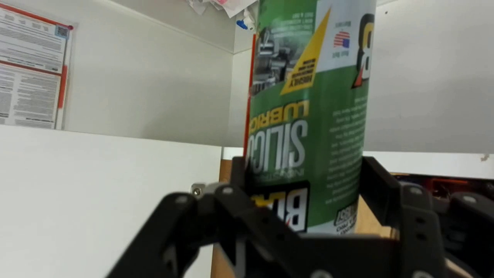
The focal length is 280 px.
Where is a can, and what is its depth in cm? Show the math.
Position in the image: (313, 50)
Edge pixels: (250, 108), (365, 118)
Size in pixels = √((365 - 250)² + (118 - 108)²) = 115 px
Real size ≈ 5.6 cm
Depth = focal length × real size / size in pixels = 280 × 5.6 / 115 = 13.6 cm
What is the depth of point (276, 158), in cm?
13.1
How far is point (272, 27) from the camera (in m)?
0.130
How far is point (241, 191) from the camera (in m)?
0.120
